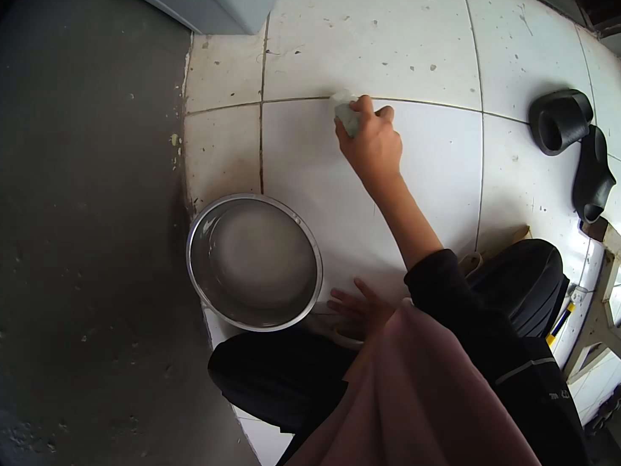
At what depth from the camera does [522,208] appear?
1.288 feet

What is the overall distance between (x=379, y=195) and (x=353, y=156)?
0.063 meters

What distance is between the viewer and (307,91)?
400 mm

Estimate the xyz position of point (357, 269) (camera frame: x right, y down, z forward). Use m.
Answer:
(0.084, 0.065, 0.465)

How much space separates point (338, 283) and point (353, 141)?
0.856 ft

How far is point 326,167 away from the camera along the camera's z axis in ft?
1.437

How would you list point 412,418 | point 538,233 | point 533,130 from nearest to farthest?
point 412,418 < point 533,130 < point 538,233

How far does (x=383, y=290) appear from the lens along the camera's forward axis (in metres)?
0.458

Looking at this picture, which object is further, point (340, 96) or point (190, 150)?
point (190, 150)

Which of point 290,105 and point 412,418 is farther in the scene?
point 290,105

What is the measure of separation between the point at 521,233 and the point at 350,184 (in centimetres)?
36.3

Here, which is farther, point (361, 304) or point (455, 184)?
point (361, 304)

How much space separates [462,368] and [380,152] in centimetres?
25.7

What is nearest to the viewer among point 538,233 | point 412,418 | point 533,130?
point 412,418

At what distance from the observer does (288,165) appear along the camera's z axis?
44.0 cm

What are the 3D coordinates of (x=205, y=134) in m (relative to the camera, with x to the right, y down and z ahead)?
(-0.198, -0.181, 0.434)

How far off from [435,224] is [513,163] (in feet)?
0.686

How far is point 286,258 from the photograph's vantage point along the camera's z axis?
1.469 ft

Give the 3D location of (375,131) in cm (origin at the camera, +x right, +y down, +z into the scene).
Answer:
(7.9, -12.8, 30.4)

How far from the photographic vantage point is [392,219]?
0.308 m

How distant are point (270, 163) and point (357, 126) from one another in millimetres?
177

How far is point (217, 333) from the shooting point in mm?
537

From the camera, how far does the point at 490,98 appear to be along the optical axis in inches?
13.91
